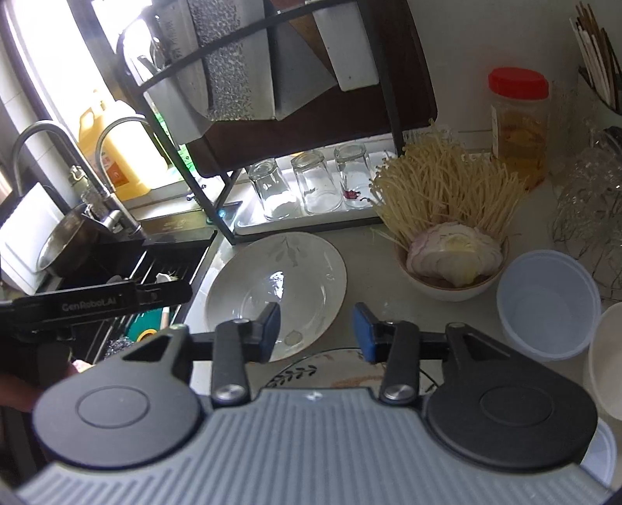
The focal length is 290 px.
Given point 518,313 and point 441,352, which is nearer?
point 441,352

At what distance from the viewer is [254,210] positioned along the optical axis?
491 millimetres

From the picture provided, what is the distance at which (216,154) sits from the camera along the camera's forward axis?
17.49 inches

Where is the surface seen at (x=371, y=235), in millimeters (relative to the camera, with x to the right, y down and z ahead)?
(78, -4, 390)

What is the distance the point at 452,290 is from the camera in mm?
227

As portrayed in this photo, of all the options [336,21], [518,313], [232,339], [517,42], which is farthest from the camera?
[517,42]

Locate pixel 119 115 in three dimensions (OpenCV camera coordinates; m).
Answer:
(-0.503, -0.318, 0.570)

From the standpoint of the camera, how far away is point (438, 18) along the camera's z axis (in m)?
0.291

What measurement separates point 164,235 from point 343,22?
55.9 cm

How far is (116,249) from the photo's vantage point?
702 mm

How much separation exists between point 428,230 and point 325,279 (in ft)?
0.509

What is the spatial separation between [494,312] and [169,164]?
0.849m

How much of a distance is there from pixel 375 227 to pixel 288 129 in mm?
188

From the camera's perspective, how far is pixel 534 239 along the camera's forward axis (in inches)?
11.53

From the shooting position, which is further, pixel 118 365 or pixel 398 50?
pixel 398 50

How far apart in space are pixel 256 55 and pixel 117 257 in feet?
2.509

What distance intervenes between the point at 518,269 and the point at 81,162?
2.726 feet

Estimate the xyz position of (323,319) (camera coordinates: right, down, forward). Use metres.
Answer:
(0.010, 0.088, 0.308)

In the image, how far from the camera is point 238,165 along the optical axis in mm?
459

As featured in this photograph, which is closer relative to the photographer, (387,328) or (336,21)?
(387,328)

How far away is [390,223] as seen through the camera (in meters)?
0.285

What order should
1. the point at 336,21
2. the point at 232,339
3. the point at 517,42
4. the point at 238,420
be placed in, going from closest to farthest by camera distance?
the point at 238,420 < the point at 232,339 < the point at 336,21 < the point at 517,42

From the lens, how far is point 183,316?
396mm
